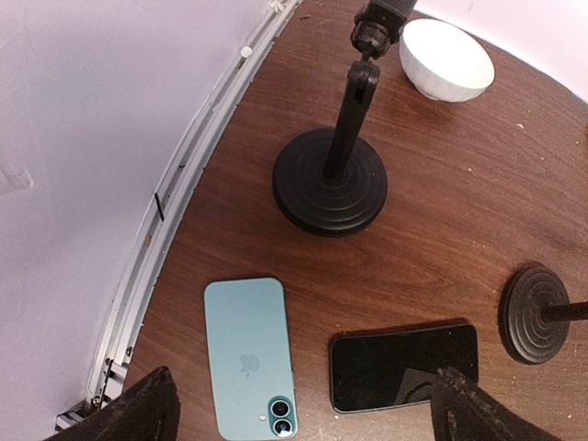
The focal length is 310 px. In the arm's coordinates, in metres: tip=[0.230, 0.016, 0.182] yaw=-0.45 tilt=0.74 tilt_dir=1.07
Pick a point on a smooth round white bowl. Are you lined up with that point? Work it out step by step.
Smooth round white bowl: at (446, 63)
Going straight down, the gripper lands at: (295, 351)
Offset right in the image ≈ 0.179 m
Offset up in the image ≈ 0.319 m
Image right, in the arm's axes = (cos(yaw), sin(yaw)) = (cos(-0.45), sin(-0.45)) = (0.900, -0.435)
Image up, in the arm's axes = (-sin(yaw), cos(yaw)) = (0.435, 0.900)
Move = offset right × image right + offset up × image up = 0.179 × (0.900, -0.435) + 0.319 × (0.435, 0.900) = (0.300, 0.209) m
Target = tip + move = (0.230, 0.016) + (0.300, 0.209) = (0.530, 0.225) m
Length of the move = √(0.300² + 0.209²) = 0.366 m
Lined up (within 0.02 m)? 0.366 ≥ 0.02, so no
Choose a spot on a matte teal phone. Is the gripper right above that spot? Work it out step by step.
Matte teal phone: at (252, 376)
Going straight down, the gripper lands at: (295, 351)
Offset right in the image ≈ -0.037 m
Offset up in the image ≈ -0.022 m
Image right, in the arm's axes = (cos(yaw), sin(yaw)) = (cos(-0.45), sin(-0.45)) = (0.900, -0.435)
Image up, in the arm's axes = (-sin(yaw), cos(yaw)) = (0.435, 0.900)
Move = offset right × image right + offset up × image up = -0.037 × (0.900, -0.435) + (-0.022) × (0.435, 0.900) = (-0.043, -0.004) m
Target = tip + move = (0.230, 0.016) + (-0.043, -0.004) = (0.187, 0.012) m
Length of the move = √((-0.043)² + (-0.004)²) = 0.043 m
Lined up (within 0.02 m)? 0.043 ≥ 0.02, so no
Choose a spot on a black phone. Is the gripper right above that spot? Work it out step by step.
Black phone: at (382, 369)
Going straight down, the gripper lands at: (295, 351)
Offset right in the image ≈ 0.076 m
Offset up in the image ≈ -0.018 m
Image right, in the arm's axes = (cos(yaw), sin(yaw)) = (cos(-0.45), sin(-0.45)) = (0.900, -0.435)
Image up, in the arm's axes = (-sin(yaw), cos(yaw)) = (0.435, 0.900)
Move = offset right × image right + offset up × image up = 0.076 × (0.900, -0.435) + (-0.018) × (0.435, 0.900) = (0.061, -0.049) m
Target = tip + move = (0.230, 0.016) + (0.061, -0.049) = (0.291, -0.033) m
Length of the move = √(0.061² + (-0.049)²) = 0.078 m
Lined up (within 0.02 m)? 0.078 ≥ 0.02, so no
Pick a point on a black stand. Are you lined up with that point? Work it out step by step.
Black stand: at (536, 314)
Going straight down, the gripper lands at: (295, 351)
Offset right in the image ≈ 0.253 m
Offset up in the image ≈ 0.018 m
Image right, in the arm's axes = (cos(yaw), sin(yaw)) = (cos(-0.45), sin(-0.45)) = (0.900, -0.435)
Image up, in the arm's axes = (-sin(yaw), cos(yaw)) = (0.435, 0.900)
Move = offset right × image right + offset up × image up = 0.253 × (0.900, -0.435) + 0.018 × (0.435, 0.900) = (0.236, -0.094) m
Target = tip + move = (0.230, 0.016) + (0.236, -0.094) = (0.466, -0.078) m
Length of the move = √(0.236² + (-0.094)²) = 0.254 m
Lined up (within 0.02 m)? 0.254 ≥ 0.02, so no
